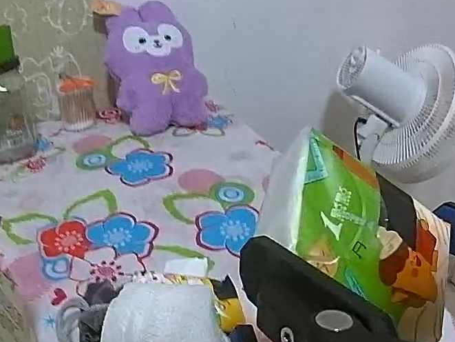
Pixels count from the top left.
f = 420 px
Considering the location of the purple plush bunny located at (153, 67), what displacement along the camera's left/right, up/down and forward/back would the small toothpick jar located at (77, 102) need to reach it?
11.5 cm right; 4.0 cm up; 3.0 cm back
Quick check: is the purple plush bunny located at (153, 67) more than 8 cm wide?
Yes
